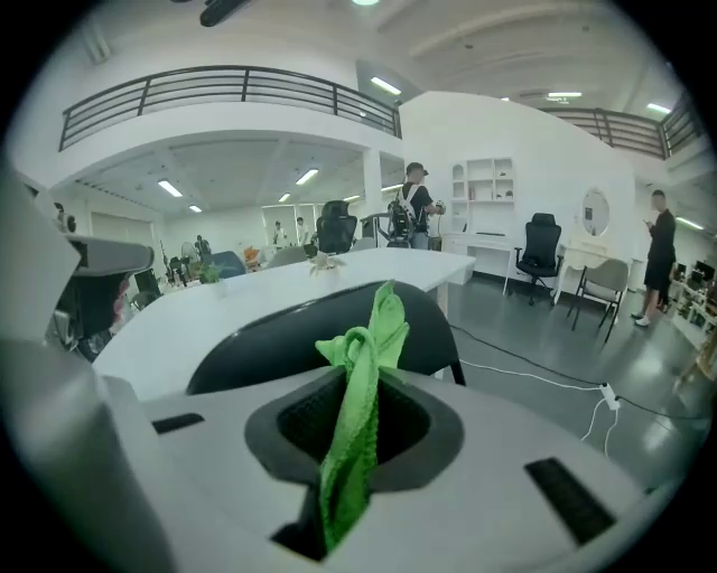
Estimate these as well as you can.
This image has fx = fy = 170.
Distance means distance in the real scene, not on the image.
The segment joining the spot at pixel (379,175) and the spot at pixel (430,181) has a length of 3.0 feet.
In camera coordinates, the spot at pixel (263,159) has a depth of 8.6 feet.
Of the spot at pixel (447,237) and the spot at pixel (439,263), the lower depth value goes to the spot at pixel (439,263).
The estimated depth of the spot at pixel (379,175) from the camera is 8.8 feet.
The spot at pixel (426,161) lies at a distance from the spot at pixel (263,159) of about 10.1 feet.
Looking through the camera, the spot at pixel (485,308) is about 5.2 feet away.
